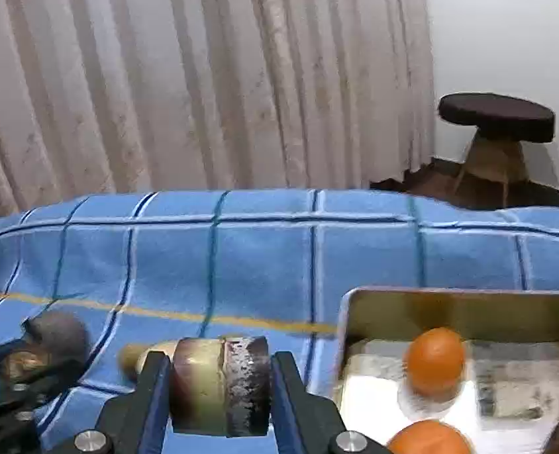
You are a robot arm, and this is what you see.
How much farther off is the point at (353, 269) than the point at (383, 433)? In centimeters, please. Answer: 8.5 centimeters
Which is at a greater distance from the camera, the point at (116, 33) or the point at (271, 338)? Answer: the point at (116, 33)
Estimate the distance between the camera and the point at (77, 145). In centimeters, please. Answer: 94.4 centimeters
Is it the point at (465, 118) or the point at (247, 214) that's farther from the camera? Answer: the point at (465, 118)
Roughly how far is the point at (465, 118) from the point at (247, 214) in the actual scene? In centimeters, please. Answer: 172.1 centimeters
